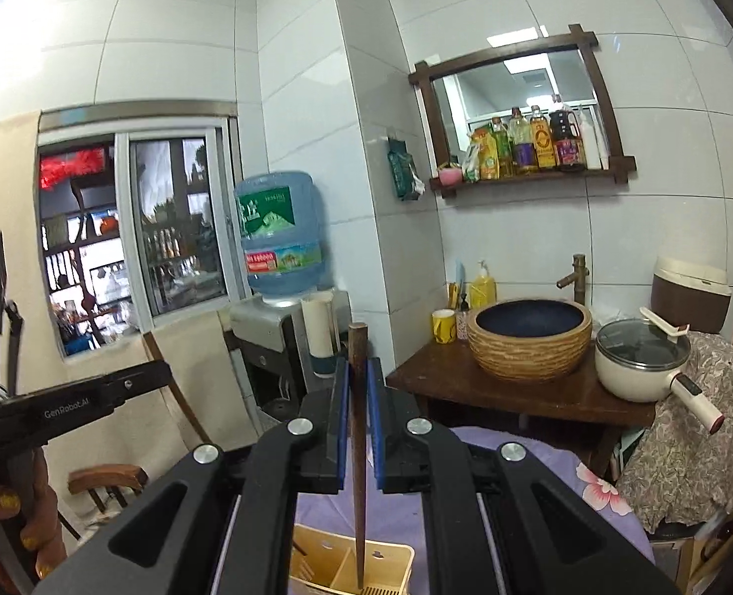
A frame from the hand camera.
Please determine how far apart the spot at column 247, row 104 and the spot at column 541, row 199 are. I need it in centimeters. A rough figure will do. 121 centimeters
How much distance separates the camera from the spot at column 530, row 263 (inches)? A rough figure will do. 39 inches
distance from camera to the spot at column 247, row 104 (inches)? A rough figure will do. 40 inches
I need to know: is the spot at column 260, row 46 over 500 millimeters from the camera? yes
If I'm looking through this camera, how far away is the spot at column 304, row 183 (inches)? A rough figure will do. 35 inches
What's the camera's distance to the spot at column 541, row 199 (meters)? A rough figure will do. 0.91 meters
